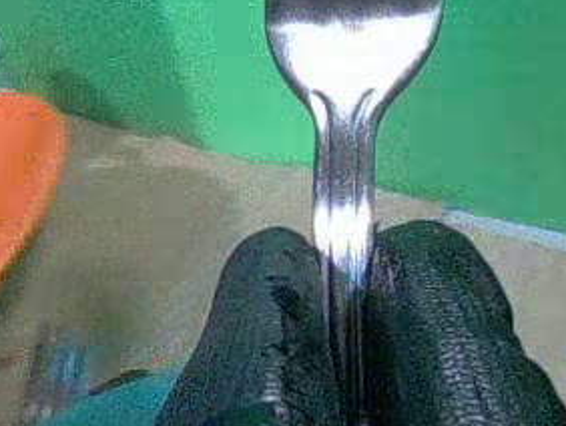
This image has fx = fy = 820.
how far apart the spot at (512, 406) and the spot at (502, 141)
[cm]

I get 24.4 centimetres.

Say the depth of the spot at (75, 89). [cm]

45.5 centimetres.

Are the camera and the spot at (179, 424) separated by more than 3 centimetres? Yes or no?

Yes

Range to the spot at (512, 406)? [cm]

It's about 6.7 centimetres away.

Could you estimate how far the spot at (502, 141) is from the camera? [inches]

That's 11.8 inches.

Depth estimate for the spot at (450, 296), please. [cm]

Roughly 8.3 centimetres from the viewpoint.

